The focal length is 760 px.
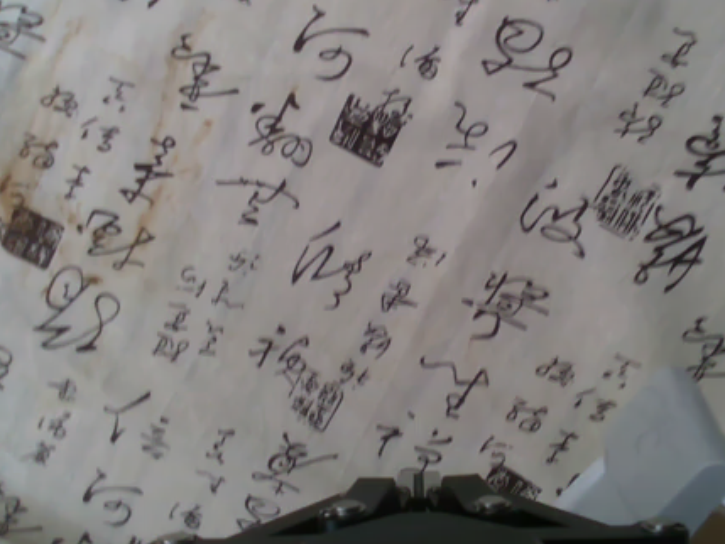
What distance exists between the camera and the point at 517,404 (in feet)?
1.359

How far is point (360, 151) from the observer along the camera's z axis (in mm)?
401

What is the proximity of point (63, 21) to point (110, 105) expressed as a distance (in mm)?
48

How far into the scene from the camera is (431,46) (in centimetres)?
38.2

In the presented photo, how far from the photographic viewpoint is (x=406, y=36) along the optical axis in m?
0.384

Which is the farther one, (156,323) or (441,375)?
(156,323)

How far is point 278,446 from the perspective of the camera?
0.448 metres

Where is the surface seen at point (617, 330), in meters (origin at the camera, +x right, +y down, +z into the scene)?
(0.134, 0.031, 0.392)

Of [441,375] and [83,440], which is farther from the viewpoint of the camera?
[83,440]

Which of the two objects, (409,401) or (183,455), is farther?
(183,455)

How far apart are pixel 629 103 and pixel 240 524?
32.8 cm

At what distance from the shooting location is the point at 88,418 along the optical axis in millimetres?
470

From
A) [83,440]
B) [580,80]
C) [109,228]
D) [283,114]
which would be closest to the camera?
[580,80]

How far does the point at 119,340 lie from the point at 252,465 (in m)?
0.106

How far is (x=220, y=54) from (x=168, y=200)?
0.275 ft

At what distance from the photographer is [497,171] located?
0.388 m

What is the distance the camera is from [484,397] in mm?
418

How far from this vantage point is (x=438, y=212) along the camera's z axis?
0.400 meters

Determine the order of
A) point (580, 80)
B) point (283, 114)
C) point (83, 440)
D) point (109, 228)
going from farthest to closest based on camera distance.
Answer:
point (83, 440)
point (109, 228)
point (283, 114)
point (580, 80)

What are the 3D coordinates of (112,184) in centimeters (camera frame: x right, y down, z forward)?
(-13.6, -4.8, 43.5)

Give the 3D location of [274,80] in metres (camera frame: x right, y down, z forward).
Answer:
(-0.045, -0.099, 0.402)

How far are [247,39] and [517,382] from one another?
0.230 m

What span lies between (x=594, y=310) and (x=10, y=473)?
0.366 metres
